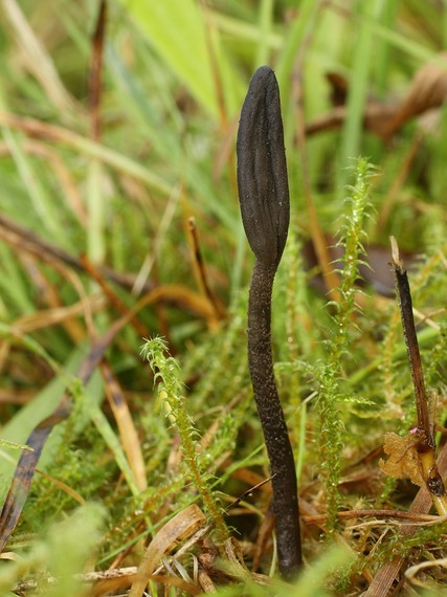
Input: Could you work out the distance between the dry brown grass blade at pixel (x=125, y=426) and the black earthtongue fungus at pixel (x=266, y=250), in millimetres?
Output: 51mm.
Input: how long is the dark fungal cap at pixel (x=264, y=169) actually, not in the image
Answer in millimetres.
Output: 21mm.
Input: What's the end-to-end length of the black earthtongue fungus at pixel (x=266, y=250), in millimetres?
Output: 55mm.
